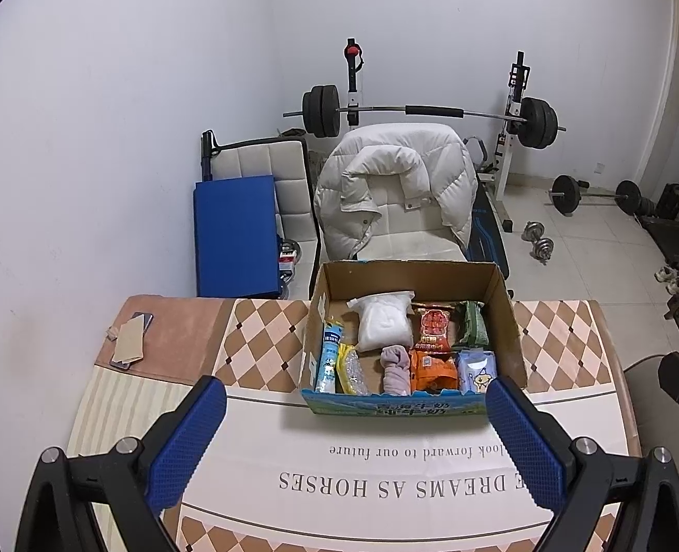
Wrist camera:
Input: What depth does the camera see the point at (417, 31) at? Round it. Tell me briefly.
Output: Around 142 cm.
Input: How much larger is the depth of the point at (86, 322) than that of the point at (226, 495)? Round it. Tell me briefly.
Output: About 16 cm further away.
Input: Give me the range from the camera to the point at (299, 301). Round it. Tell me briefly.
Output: It's roughly 65 cm from the lens.
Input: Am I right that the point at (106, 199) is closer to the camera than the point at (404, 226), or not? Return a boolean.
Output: true
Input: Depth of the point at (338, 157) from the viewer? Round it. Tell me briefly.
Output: Roughly 99 cm from the viewpoint.
